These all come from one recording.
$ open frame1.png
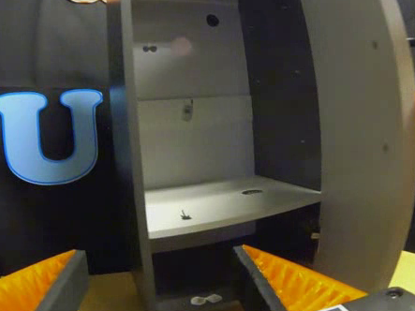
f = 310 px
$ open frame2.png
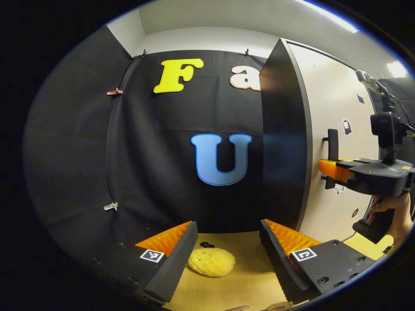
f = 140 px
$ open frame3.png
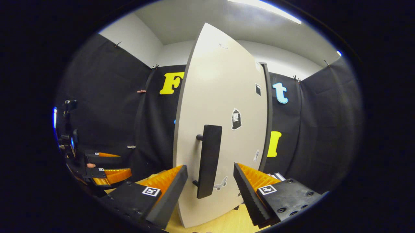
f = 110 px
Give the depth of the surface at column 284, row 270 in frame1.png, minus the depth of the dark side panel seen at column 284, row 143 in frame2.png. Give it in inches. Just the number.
-8.8
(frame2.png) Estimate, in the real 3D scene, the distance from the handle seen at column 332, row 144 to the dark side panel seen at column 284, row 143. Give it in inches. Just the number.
6.4
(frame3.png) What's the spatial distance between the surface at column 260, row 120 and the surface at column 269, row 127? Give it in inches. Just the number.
3.1
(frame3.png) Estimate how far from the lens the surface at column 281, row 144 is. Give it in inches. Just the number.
33.9
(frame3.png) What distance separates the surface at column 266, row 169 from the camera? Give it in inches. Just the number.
33.3
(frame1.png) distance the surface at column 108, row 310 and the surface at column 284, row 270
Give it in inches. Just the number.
28.0
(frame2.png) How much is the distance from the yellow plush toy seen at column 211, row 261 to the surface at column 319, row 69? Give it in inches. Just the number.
31.1
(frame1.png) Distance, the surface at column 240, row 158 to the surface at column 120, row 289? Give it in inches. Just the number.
21.5
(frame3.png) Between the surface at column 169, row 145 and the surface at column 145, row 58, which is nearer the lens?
surface at column 169, row 145
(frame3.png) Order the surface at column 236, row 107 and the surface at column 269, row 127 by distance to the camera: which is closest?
surface at column 236, row 107
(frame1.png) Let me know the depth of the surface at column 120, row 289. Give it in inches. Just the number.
30.1
